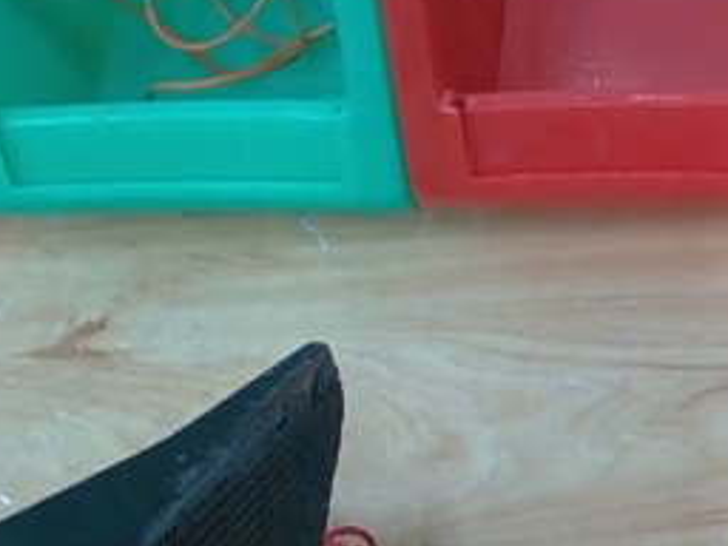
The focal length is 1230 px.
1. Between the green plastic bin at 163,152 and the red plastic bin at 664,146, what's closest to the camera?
the red plastic bin
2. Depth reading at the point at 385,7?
277 millimeters
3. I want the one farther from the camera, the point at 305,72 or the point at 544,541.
the point at 305,72
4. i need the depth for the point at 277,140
306 millimeters
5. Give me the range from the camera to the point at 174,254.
353 millimeters
